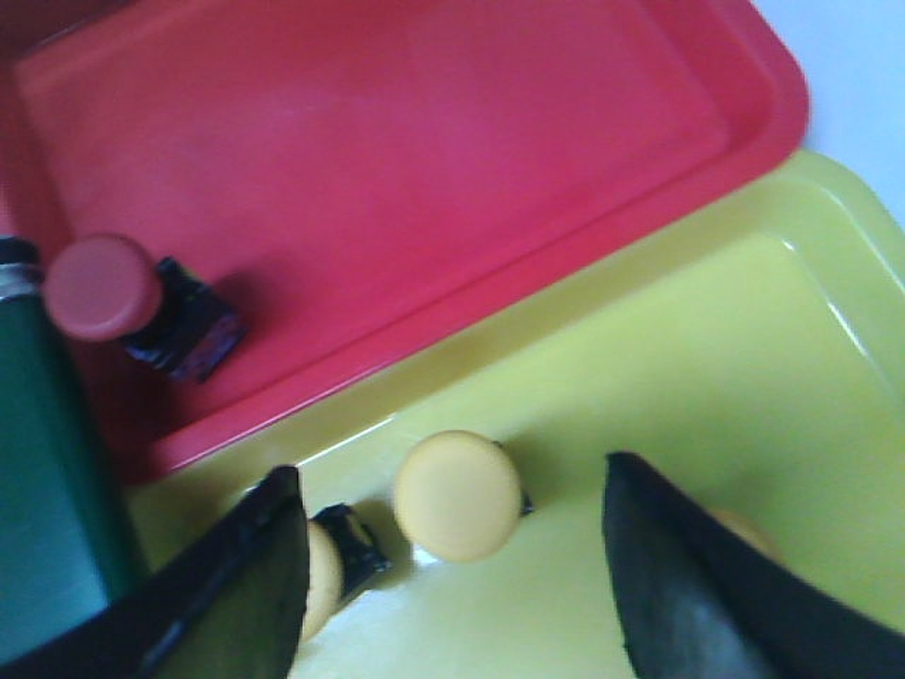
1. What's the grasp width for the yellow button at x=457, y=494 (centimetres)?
The yellow button at x=457, y=494: about 3.7 centimetres.
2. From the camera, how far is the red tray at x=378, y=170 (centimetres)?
Looks like 31.9 centimetres.
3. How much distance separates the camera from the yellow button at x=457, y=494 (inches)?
Approximately 8.1 inches.
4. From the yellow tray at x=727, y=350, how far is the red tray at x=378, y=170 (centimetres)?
Just about 16.9 centimetres.
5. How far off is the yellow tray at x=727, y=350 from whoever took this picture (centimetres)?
About 28.1 centimetres from the camera.
